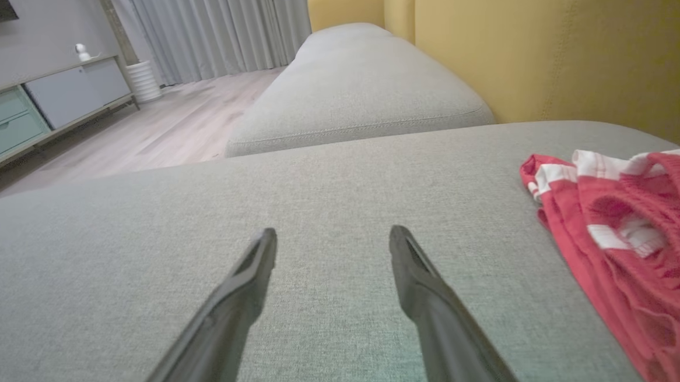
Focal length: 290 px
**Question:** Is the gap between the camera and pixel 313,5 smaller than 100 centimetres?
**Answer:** Nope

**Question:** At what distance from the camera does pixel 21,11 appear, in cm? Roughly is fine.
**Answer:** About 196 centimetres

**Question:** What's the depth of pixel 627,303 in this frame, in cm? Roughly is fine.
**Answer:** About 14 centimetres

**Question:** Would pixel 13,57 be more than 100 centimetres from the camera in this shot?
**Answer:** Yep

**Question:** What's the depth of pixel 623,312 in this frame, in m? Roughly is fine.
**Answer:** About 0.14 metres

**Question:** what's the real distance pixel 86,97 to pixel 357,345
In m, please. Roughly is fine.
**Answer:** About 2.87 metres

